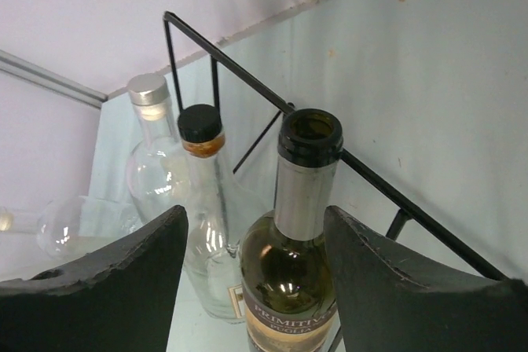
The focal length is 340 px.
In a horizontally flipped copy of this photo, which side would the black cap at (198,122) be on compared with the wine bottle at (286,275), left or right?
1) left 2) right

2)

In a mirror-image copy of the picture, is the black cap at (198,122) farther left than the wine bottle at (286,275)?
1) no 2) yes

1)

